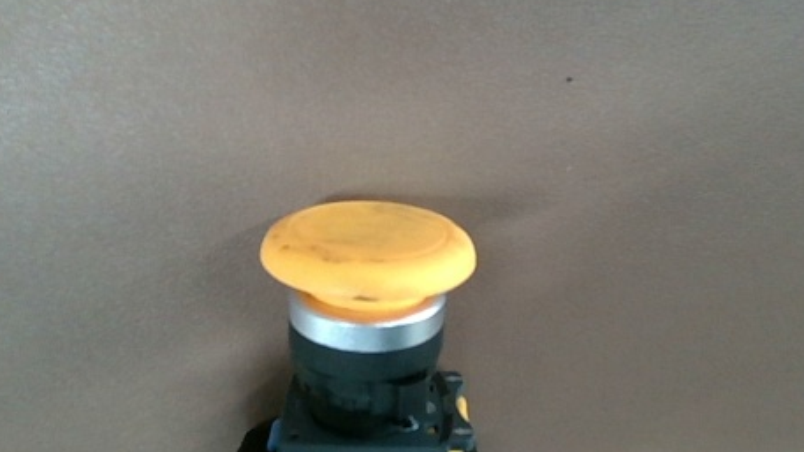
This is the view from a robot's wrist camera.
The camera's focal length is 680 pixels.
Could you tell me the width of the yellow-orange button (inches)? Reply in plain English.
I'd put it at 1.5 inches.
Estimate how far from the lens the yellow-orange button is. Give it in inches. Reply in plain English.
Looks like 4.6 inches.
